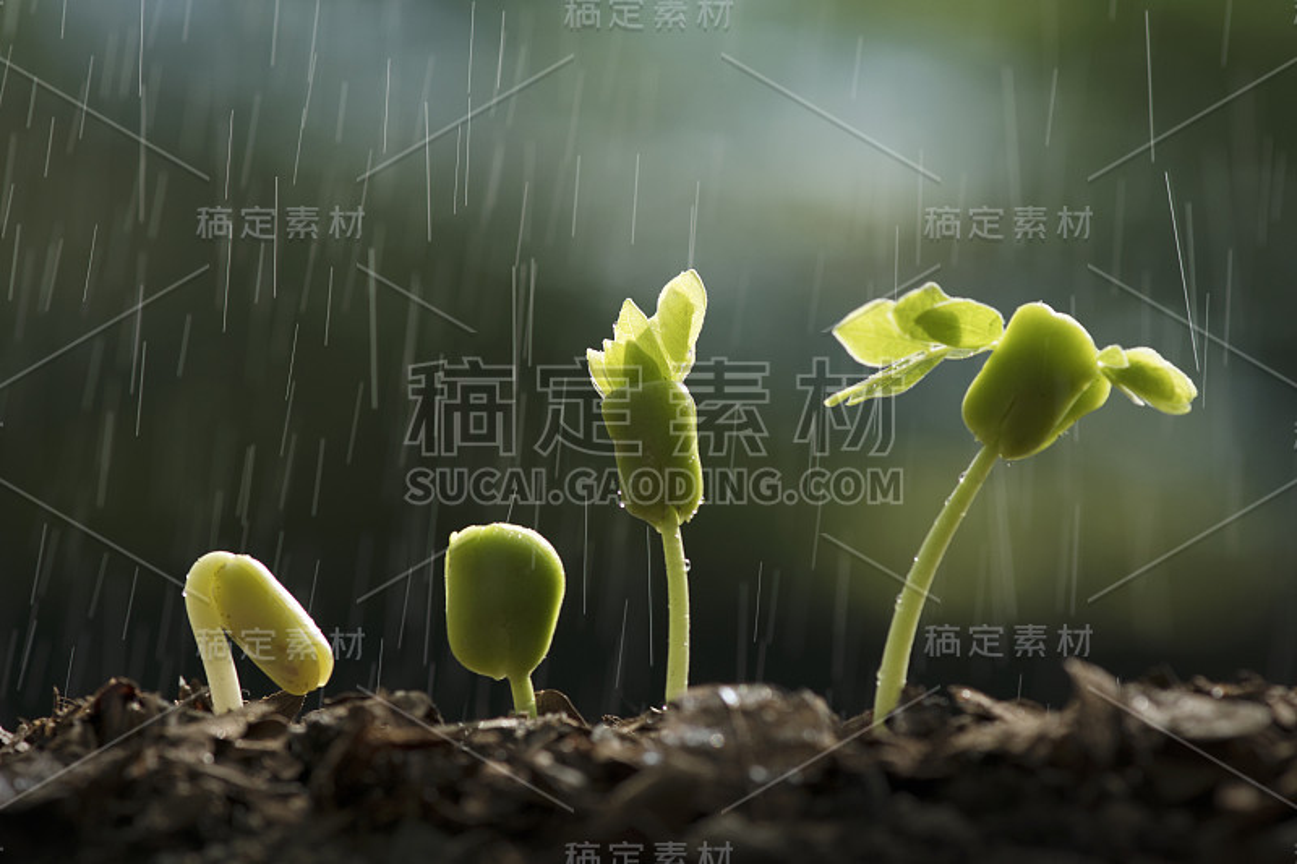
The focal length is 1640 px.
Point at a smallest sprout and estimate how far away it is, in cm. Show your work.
Location: (503, 603)
Endpoints: (496, 522), (517, 712)
Apparent size = sqrt((517 - 496)^2 + (712 - 522)^2) = 191 px
Actual size ≈ 2.2 cm
Depth = focal length * actual size / apparent size = 1640 * 2.2 / 191 = 18.9 cm
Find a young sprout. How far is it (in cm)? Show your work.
Location: (657, 433)
Endpoints: (667, 284), (673, 696)
Apparent size = sqrt((673 - 667)^2 + (696 - 284)^2) = 412 px
Actual size ≈ 4.6 cm
Depth = focal length * actual size / apparent size = 1640 * 4.6 / 412 = 18.3 cm
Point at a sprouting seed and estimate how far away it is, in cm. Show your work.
Location: (994, 406)
Endpoints: (874, 714), (1053, 312)
Apparent size = sqrt((1053 - 874)^2 + (714 - 312)^2) = 440 px
Actual size ≈ 4.7 cm
Depth = focal length * actual size / apparent size = 1640 * 4.7 / 440 = 17.5 cm
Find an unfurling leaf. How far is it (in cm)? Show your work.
Location: (911, 339)
Endpoints: (826, 401), (994, 310)
Apparent size = sqrt((994 - 826)^2 + (401 - 310)^2) = 191 px
Actual size ≈ 2.1 cm
Depth = focal length * actual size / apparent size = 1640 * 2.1 / 191 = 18.0 cm
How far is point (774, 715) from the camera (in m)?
0.153
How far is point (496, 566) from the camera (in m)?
0.188
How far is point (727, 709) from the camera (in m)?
0.153
